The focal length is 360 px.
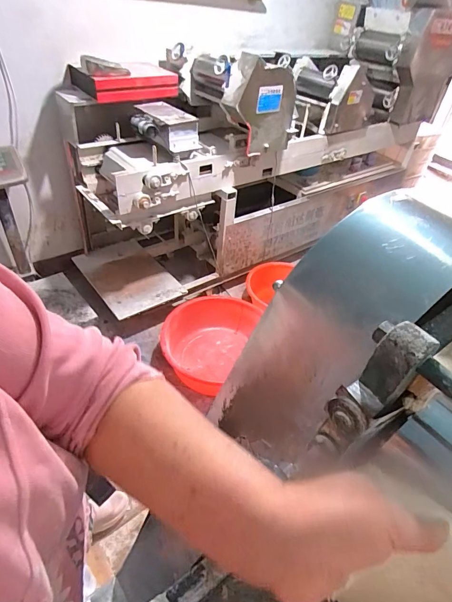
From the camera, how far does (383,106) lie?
8.022ft

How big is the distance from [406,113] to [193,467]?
9.173 ft

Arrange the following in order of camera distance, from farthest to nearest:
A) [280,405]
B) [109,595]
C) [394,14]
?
1. [394,14]
2. [109,595]
3. [280,405]

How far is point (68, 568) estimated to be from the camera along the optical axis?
0.991 ft

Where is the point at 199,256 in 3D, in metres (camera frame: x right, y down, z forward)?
(-0.168, -0.281, 2.269)

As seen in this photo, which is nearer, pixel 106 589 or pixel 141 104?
pixel 106 589

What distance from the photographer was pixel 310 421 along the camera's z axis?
13.37 inches

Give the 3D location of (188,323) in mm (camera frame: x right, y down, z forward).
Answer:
(-201, 120, 1931)

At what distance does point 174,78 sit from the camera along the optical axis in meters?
1.64

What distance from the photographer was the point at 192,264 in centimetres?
230.8

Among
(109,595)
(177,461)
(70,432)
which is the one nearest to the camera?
(177,461)

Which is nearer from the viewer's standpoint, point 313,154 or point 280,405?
point 280,405

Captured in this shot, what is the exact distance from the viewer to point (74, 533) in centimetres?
32.8

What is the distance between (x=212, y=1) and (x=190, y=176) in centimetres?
81.7

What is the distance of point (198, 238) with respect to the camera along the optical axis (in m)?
2.28

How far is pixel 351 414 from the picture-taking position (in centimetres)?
28.4

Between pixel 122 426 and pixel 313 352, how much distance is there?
0.18m

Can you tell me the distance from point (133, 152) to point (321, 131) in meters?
1.12

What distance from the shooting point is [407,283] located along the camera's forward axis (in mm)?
321

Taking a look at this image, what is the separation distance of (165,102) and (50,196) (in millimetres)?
778

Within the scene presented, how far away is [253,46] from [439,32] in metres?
1.11

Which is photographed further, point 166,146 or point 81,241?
point 81,241

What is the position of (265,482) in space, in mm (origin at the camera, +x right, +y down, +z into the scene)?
(25, 115, 229)
